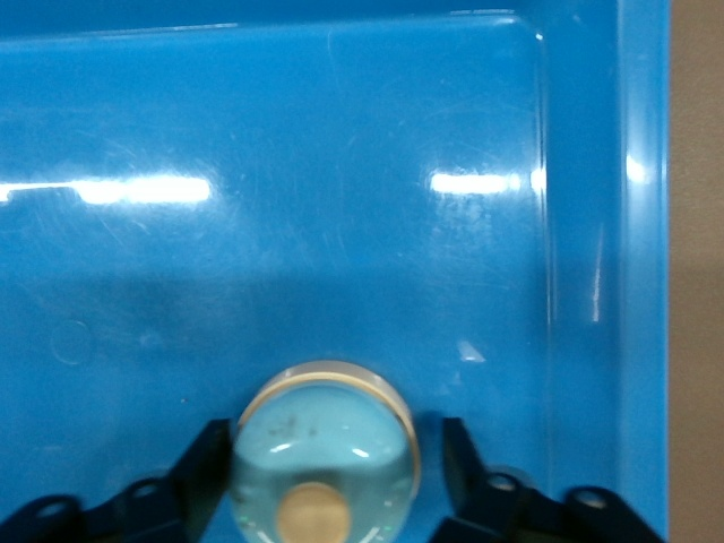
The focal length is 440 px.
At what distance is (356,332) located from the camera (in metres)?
0.154

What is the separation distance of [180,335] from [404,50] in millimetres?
126

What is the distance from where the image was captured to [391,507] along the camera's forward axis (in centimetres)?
12.7

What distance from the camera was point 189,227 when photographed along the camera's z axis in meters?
0.153

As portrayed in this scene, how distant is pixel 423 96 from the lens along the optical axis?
148mm

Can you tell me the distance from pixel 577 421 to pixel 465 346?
42mm

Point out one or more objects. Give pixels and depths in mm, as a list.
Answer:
- pale blue bell (325,436): 125 mm

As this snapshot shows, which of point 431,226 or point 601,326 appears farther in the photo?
point 431,226

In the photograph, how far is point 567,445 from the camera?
0.146 metres

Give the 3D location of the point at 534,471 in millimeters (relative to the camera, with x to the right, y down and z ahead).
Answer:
(60, 70, 155)

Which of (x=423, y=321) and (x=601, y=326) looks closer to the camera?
(x=601, y=326)

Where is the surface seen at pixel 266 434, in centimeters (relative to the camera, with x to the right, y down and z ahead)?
(-2.9, 4.7, 12.7)

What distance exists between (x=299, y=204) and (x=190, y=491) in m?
0.093

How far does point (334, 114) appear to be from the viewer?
5.88 inches

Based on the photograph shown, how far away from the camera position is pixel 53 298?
0.157m

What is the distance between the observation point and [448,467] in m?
0.137

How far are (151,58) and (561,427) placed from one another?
0.621ft
